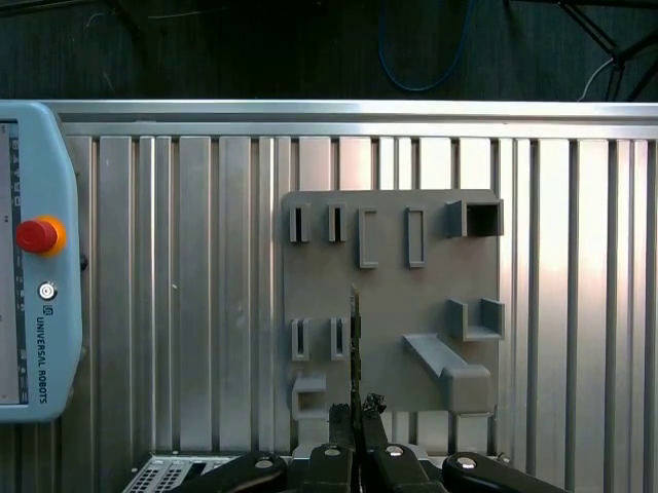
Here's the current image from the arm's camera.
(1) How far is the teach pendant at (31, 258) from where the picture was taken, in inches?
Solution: Approximately 14.3 in.
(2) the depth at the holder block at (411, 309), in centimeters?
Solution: The camera is 39.6 cm from the holder block at (411, 309).
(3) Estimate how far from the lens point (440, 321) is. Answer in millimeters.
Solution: Around 397 mm.
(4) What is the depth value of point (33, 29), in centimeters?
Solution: About 118.4 cm from the camera.
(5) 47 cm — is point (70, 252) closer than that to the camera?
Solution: Yes
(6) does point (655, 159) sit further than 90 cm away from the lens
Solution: No
